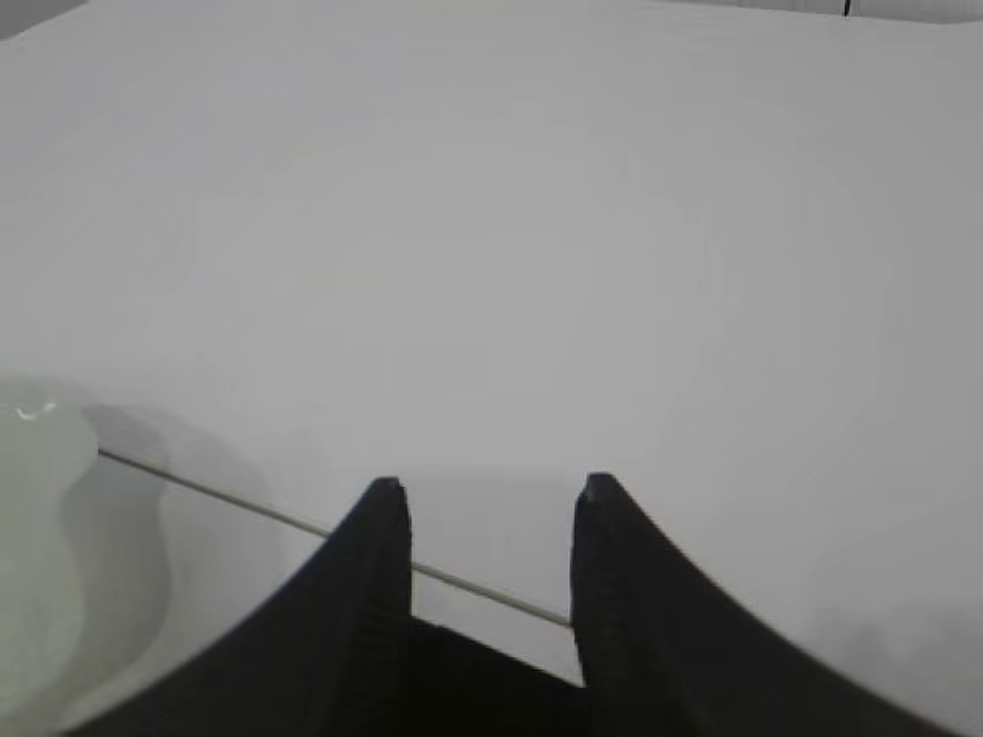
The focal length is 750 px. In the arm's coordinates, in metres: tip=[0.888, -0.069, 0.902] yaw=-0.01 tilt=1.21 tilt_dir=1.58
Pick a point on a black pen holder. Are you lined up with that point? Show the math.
Black pen holder: at (492, 677)
Going straight down, the gripper lands: below the image
Error right in the image ≈ -0.001 m
Error up in the image ≈ -0.016 m (measured parallel to the ground, though from here the point appears above the landing spot)
Image right, in the arm's axes = (cos(yaw), sin(yaw)) = (cos(-0.01), sin(-0.01)) = (1.000, -0.010)
Image up, in the arm's axes = (-sin(yaw), cos(yaw)) = (0.010, 1.000)
Move = error right × image right + error up × image up = -0.001 × (1.000, -0.010) + (-0.016) × (0.010, 1.000) = (-0.001, -0.016) m
Target = tip + move = (0.888, -0.069) + (-0.001, -0.016) = (0.887, -0.085) m
Distance to move = √((-0.001)² + (-0.016)²) = 0.016 m
Lined up (within 0.02 m)? 0.016 < 0.02, so yes
